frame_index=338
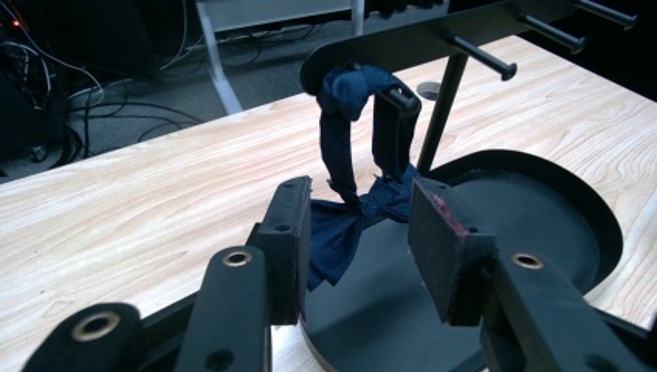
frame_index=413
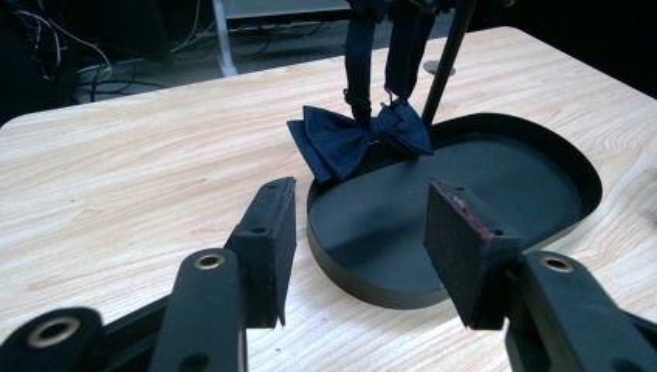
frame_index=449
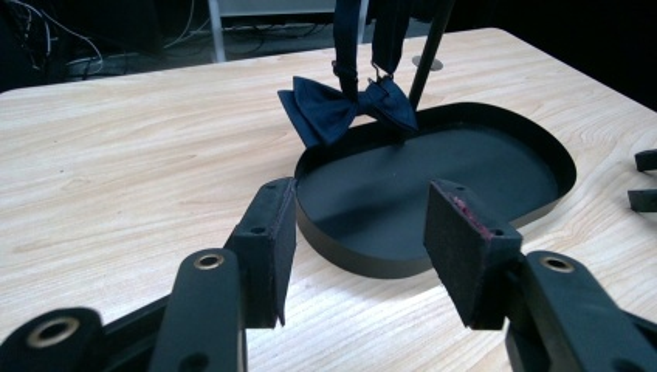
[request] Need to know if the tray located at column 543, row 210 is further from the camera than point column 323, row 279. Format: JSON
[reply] {"value": true}
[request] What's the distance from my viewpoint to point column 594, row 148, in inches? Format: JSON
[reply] {"value_in": 16.3}
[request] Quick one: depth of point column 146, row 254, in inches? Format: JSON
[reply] {"value_in": 10.1}
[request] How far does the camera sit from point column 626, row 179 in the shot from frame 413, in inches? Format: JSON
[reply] {"value_in": 14.5}
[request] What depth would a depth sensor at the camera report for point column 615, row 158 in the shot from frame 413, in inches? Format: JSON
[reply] {"value_in": 15.4}
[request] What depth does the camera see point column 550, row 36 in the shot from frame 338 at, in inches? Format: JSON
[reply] {"value_in": 7.7}
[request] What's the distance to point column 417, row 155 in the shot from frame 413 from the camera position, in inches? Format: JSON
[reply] {"value_in": 14.4}
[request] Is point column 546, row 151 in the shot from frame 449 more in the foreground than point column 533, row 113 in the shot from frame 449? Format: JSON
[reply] {"value": true}
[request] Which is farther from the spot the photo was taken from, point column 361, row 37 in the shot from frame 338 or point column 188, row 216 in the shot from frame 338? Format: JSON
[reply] {"value": "point column 188, row 216 in the shot from frame 338"}
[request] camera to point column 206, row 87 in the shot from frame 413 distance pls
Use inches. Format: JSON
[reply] {"value_in": 17.1}
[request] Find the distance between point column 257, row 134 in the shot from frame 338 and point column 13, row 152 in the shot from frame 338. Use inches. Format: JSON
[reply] {"value_in": 54.3}
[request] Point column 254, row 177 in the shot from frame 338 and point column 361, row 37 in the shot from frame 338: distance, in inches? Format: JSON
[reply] {"value_in": 9.6}
